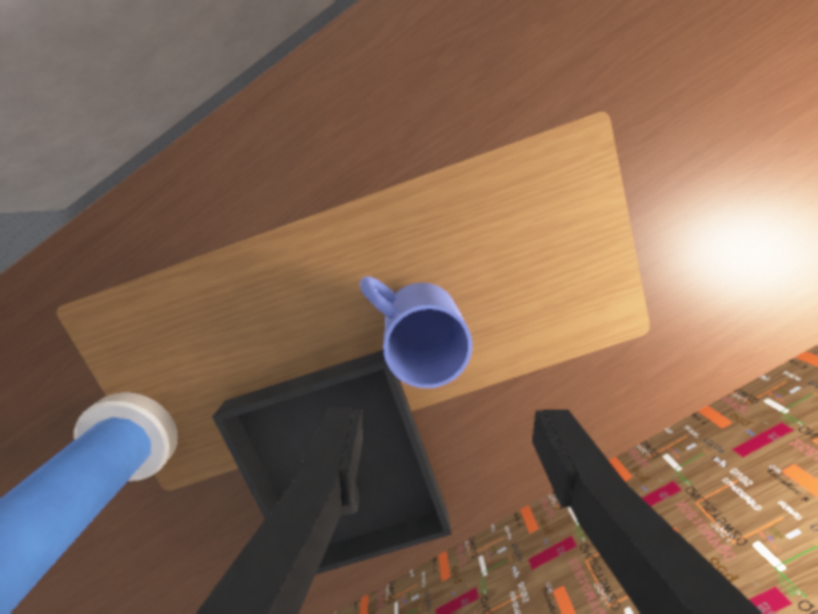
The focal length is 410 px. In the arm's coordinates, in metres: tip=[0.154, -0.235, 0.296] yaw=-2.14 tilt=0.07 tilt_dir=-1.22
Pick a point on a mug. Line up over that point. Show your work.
Mug: pixel (420, 333)
Spot straight below the gripper: (407, 255)
Gap right in the image ≈ 0.013 m
Gap up in the image ≈ -0.076 m
Image right, in the arm's axes = (cos(yaw), sin(yaw)) = (cos(-2.14), sin(-2.14)) = (-0.539, -0.842)
Image up, in the arm's axes = (-sin(yaw), cos(yaw)) = (0.842, -0.539)
Move = gap right × image right + gap up × image up = 0.013 × (-0.539, -0.842) + (-0.076) × (0.842, -0.539) = (-0.071, 0.030) m
New position = tip + move = (0.154, -0.235) + (-0.071, 0.030) = (0.083, -0.205) m
Distance to move = √((-0.071)² + 0.030²) = 0.077 m
Lined up before the move (within 0.02 m)? 0.077 ≥ 0.02, so no
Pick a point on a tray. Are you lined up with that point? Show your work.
Tray: pixel (382, 466)
Spot straight below the gripper: (407, 255)
Gap right in the image ≈ -0.026 m
Gap up in the image ≈ -0.225 m
Image right, in the arm's axes = (cos(yaw), sin(yaw)) = (cos(-2.14), sin(-2.14)) = (-0.539, -0.842)
Image up, in the arm's axes = (-sin(yaw), cos(yaw)) = (0.842, -0.539)
Move = gap right × image right + gap up × image up = -0.026 × (-0.539, -0.842) + (-0.225) × (0.842, -0.539) = (-0.175, 0.143) m
New position = tip + move = (0.154, -0.235) + (-0.175, 0.143) = (-0.021, -0.092) m
Distance to move = √((-0.175)² + 0.143²) = 0.226 m
Lined up (within 0.02 m)? 0.226 ≥ 0.02, so no
